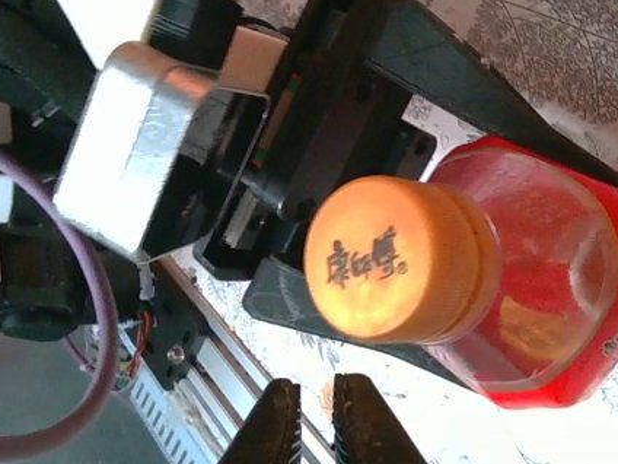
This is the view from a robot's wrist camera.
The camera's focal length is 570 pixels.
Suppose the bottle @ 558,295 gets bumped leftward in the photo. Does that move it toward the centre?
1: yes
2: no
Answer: 1
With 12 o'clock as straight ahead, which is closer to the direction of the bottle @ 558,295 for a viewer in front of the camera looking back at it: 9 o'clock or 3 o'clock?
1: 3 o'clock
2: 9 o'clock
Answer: 2
